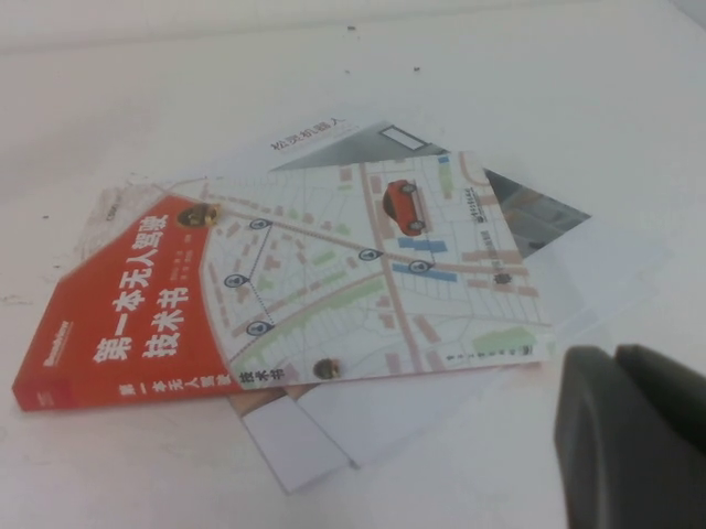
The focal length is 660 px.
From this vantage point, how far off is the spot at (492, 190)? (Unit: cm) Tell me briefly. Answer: Approximately 40.3 cm.
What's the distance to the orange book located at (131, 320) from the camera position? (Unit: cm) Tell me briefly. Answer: Close to 33.6 cm.
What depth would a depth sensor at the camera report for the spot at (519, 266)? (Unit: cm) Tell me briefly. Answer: Looks like 34.3 cm.
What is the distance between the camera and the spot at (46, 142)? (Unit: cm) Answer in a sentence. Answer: The depth is 56.0 cm.
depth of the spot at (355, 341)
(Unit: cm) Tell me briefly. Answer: About 31.2 cm.
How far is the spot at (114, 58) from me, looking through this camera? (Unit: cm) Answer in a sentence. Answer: The camera is 71.0 cm from the spot at (114, 58).
